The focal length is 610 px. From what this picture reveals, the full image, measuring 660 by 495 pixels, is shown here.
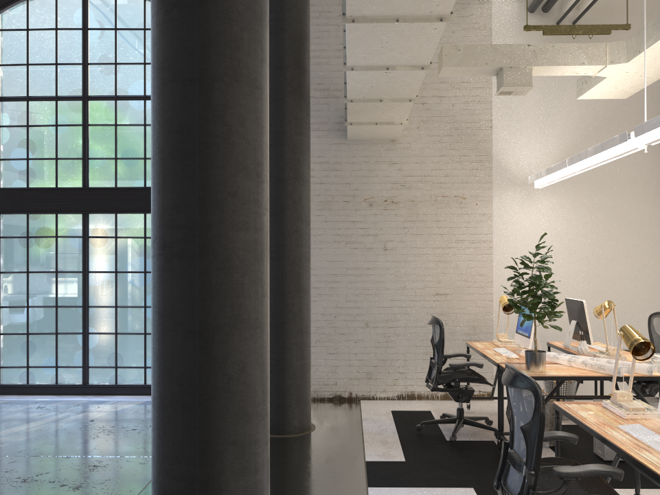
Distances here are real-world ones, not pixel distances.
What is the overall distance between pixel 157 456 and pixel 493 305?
5094 millimetres

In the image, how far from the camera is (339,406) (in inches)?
263

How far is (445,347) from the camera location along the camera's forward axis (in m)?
6.97

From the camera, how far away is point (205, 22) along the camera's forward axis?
255 centimetres

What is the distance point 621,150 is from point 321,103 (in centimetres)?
353

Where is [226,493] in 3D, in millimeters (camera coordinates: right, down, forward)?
(-430, 1028, 2530)

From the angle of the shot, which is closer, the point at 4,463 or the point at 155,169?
the point at 155,169

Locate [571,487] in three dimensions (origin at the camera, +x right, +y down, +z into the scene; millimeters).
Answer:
(1203, 1196, 3008)

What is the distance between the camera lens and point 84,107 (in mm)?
7452

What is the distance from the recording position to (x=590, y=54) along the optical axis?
4.69 metres

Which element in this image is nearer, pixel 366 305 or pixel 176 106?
pixel 176 106

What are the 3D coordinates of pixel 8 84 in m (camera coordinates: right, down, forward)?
(-3.93, -2.00, 7.52)

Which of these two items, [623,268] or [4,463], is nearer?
[4,463]

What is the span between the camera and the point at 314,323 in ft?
23.0

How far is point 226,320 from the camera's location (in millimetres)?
2548

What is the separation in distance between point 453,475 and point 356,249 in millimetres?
3090

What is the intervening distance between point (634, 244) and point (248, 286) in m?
5.77

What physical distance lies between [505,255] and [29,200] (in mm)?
5708

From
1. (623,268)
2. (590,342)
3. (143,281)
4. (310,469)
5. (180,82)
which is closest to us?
(180,82)

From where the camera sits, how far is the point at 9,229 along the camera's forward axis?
24.5 ft

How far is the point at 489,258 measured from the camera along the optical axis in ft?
22.9

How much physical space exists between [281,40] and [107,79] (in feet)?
9.55

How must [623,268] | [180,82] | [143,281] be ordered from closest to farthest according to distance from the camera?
[180,82], [623,268], [143,281]
